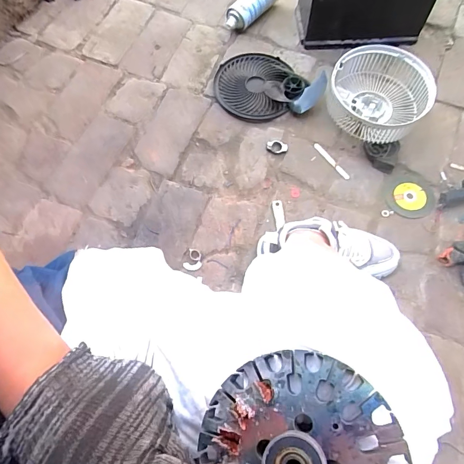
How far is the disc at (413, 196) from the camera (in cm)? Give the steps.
Edges: (385, 197), (435, 197)
True span: about 10.7 cm
Span in pixels = 435 - 385 = 50 px
Focal length: about 380 px
Distance from the camera = focal length * true span / span in pixels = 380 * 10.7 / 50 = 81.3 cm
